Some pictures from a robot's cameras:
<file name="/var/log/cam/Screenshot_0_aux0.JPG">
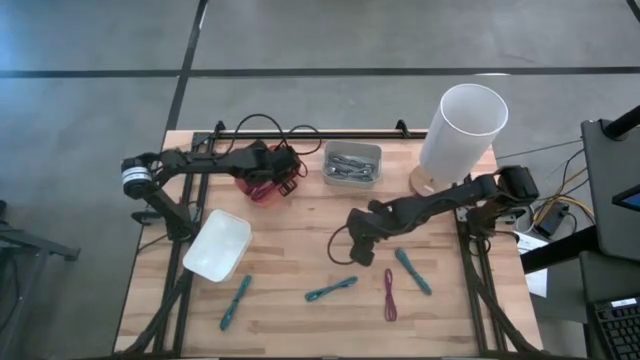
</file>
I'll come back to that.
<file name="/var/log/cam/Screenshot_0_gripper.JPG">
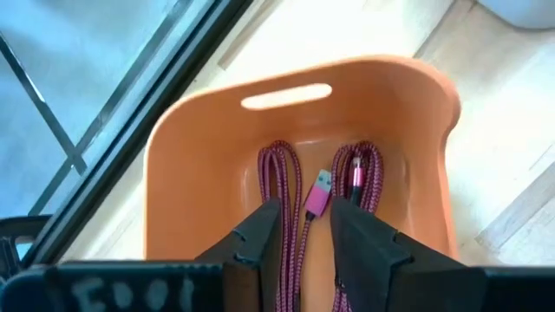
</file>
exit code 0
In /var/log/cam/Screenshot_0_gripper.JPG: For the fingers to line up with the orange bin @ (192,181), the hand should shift 65 millimeters left.
